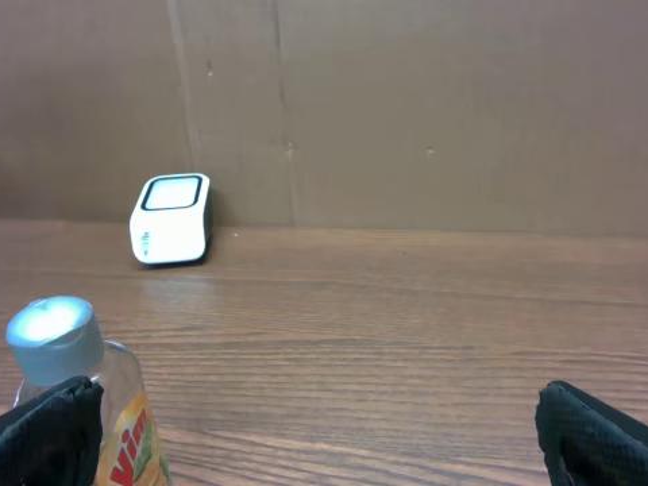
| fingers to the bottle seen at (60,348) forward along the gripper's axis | 2.5 in. |
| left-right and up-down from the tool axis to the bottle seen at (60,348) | Left: 4.1 in; down: 1.5 in. |
